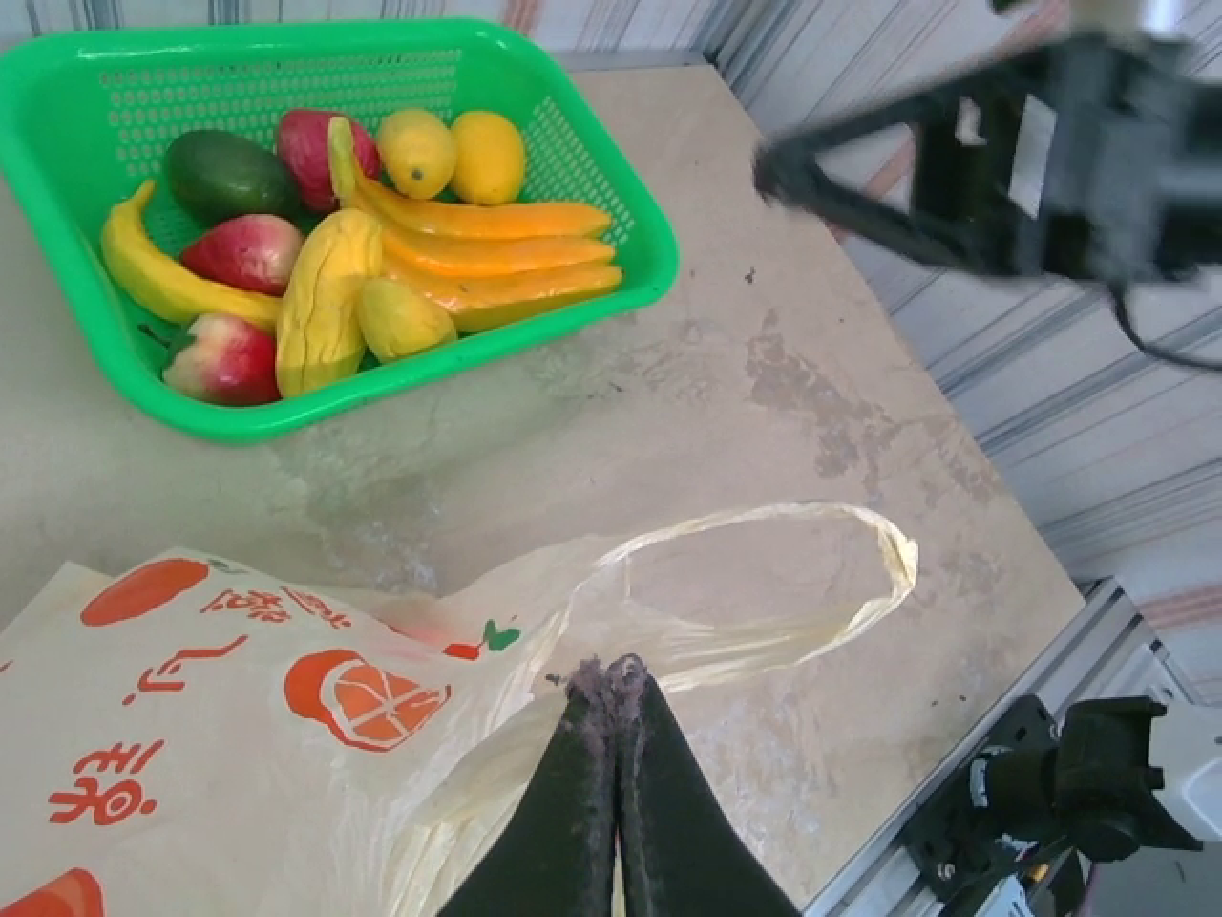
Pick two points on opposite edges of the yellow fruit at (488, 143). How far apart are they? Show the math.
Physical size ≈ 7.3 cm
Edge pixels: (488, 111), (488, 203)
Apparent size = 203 − 111 = 92 px
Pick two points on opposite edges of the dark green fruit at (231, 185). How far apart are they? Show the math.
Physical size ≈ 5.3 cm
Edge pixels: (231, 134), (231, 216)
Apparent size = 216 − 134 = 82 px
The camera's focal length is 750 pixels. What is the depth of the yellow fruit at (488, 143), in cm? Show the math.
Depth = focal length × physical size / apparent size = 750 × 7.3 / 92 = 59.5 cm
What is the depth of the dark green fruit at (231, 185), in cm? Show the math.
Depth = focal length × physical size / apparent size = 750 × 5.3 / 82 = 48.5 cm
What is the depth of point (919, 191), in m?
0.23
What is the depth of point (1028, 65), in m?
0.20
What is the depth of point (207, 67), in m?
0.46
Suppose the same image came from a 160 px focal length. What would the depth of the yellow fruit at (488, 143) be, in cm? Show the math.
Depth = focal length × physical size / apparent size = 160 × 7.3 / 92 = 12.7 cm
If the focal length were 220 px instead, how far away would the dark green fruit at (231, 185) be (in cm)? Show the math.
Depth = focal length × physical size / apparent size = 220 × 5.3 / 82 = 14.2 cm
